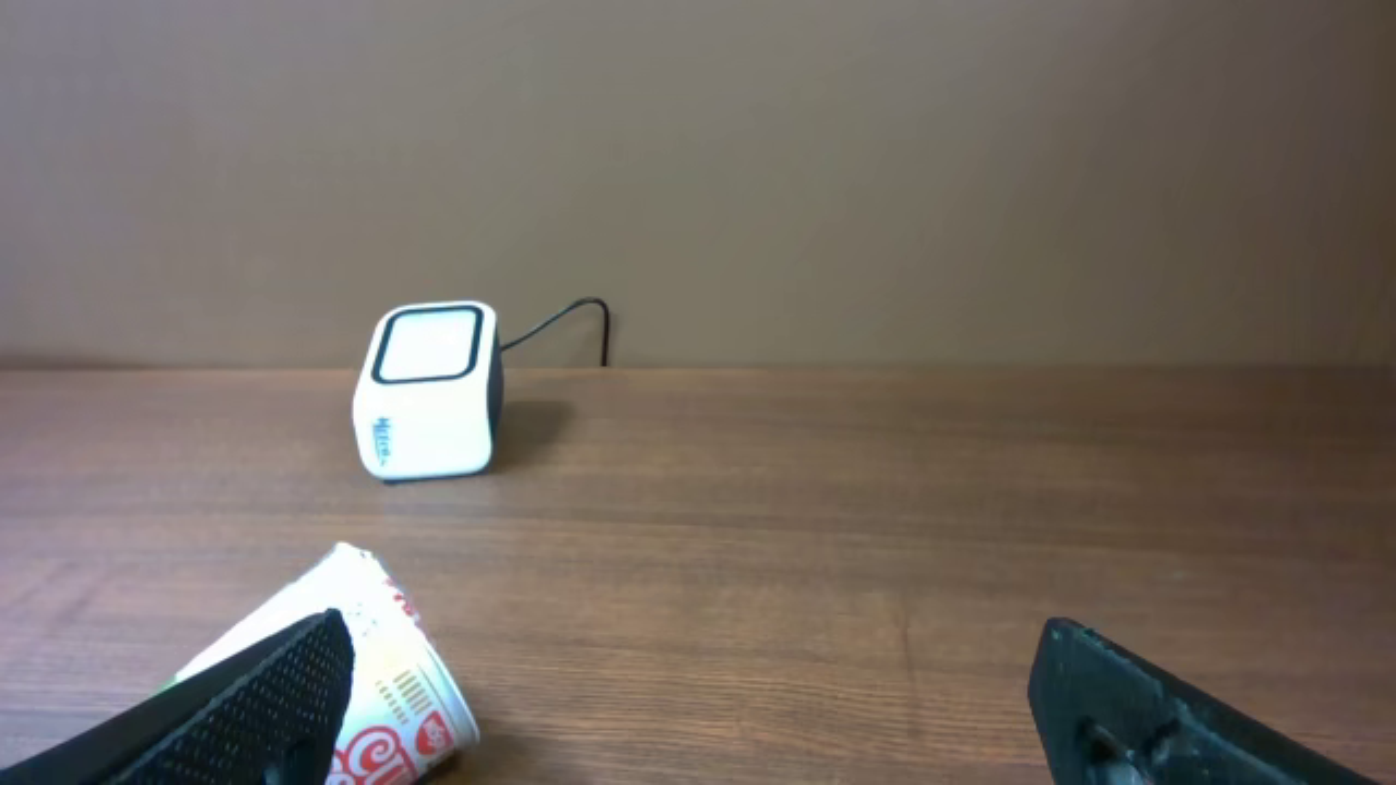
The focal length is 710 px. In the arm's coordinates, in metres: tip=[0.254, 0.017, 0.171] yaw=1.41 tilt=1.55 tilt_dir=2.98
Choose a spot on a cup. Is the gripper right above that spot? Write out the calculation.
Cup: pixel (408, 722)
Going straight down, the gripper lands: below the picture
Offset right in the picture ≈ -0.102 m
Offset up in the picture ≈ 0.096 m
Picture right, in the arm's axes = (cos(yaw), sin(yaw)) = (cos(1.41), sin(1.41)) = (0.160, 0.987)
Picture up, in the arm's axes = (-sin(yaw), cos(yaw)) = (-0.987, 0.160)
Move = offset right · picture right + offset up · picture up = -0.102 · (0.160, 0.987) + 0.096 · (-0.987, 0.160) = (-0.111, -0.085) m
Target = tip + move = (0.254, 0.017) + (-0.111, -0.085) = (0.143, -0.068) m
Length of the move = √((-0.111)² + (-0.085)²) = 0.140 m
Lined up (within 0.02 m)? 0.140 ≥ 0.02, so no
